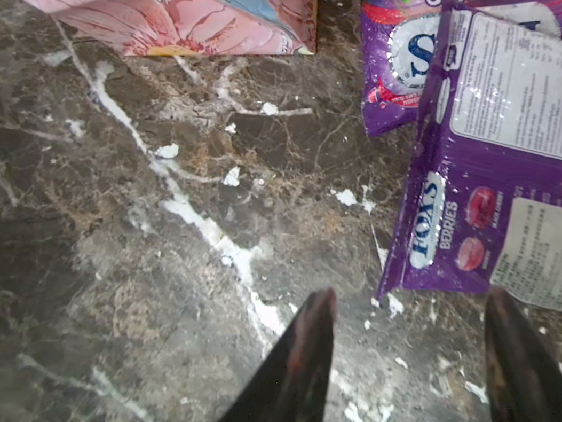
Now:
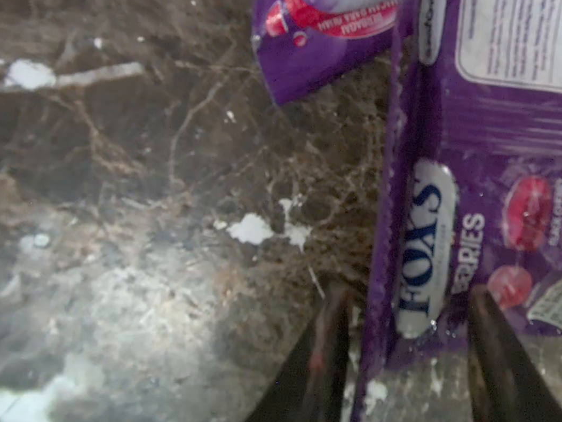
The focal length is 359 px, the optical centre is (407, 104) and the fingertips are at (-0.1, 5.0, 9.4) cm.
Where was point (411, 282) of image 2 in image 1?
[419, 235]
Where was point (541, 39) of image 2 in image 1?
[494, 118]
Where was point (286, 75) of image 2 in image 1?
[374, 122]
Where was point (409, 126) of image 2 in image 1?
[425, 153]
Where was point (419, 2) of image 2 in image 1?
[437, 94]
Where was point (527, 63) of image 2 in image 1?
[485, 129]
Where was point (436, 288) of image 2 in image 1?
[431, 240]
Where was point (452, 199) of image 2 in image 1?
[442, 192]
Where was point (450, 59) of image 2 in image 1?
[447, 122]
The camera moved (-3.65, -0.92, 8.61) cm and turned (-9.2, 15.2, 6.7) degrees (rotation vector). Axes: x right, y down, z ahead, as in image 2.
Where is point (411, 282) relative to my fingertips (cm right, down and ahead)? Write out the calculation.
Match in image 1: (419, 235)
Lens distortion: small
Without the rotation = (419, 235) rotated by (9.2, -15.2, -6.7) degrees = (336, 178)
Shift in y = 178 - 282 = -104 px
Pixels from centre = 178 - 104 = 74 px
Depth = (focal length · move down - pixels from centre · move ahead) / shift = (359 · (-0.92) - 74 · 8.61) / (-104) = (-330.28 - 637.14) / (-104) = -967.42 / (-104) = 9.3 cm
Right of the camera ≈ 0.1 cm
Down from the camera ≈ 4.3 cm
From the fingertips = (right, down, depth) - fingertips = (0.1, 4.3, 9.3) - (-0.1, 5.0, 9.4) = (0.2, -0.7, -0.1) cm
Between the fingers? yes
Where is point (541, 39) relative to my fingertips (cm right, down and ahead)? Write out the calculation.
Match in image 1: (494, 118)
Lens distortion: small
Without the rotation = (494, 118) rotated by (9.2, -15.2, -6.7) degrees = (395, 56)
Shift in x = 395 - 541 = -146 px
Pixels from centre = 395 - 407 = -12 px
Depth = (focal length · move right - pixels from centre · move ahead) / shift = (359 · (-3.65) - (-12) · 8.61) / (-146) = (-1310.35 - (-103.32)) / (-146) = -1207.03 / (-146) = 8.3 cm
Right of the camera = (x - centre x) · depth / focal length = (541 - 407) · 8.3 / 359 = 3.1 cm
Down from the camera = (y - centre y) · depth / focal length = (39 - 104) · 8.3 / 359 = -1.5 cm
From the fingertips = (right, down, depth) - fingertips = (3.1, -1.5, 8.3) - (-0.1, 5.0, 9.4) = (3.2, -6.5, -1.1) cm
Between the fingers? no
